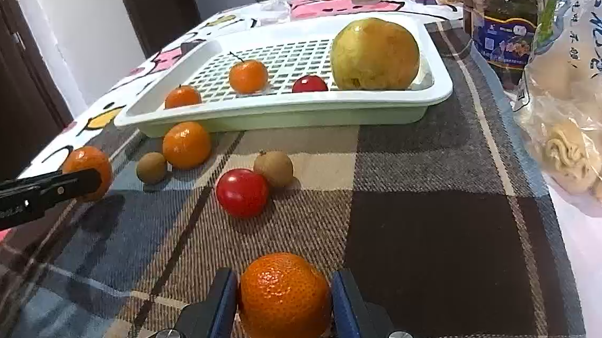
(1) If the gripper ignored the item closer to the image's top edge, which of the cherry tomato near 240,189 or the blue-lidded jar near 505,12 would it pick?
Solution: the cherry tomato
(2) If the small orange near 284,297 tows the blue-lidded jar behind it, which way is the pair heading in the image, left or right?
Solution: left
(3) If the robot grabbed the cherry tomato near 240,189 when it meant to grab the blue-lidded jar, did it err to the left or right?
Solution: left
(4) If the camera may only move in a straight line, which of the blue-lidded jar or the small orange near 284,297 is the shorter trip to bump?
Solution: the small orange
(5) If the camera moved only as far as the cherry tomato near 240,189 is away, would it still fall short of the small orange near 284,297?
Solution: no
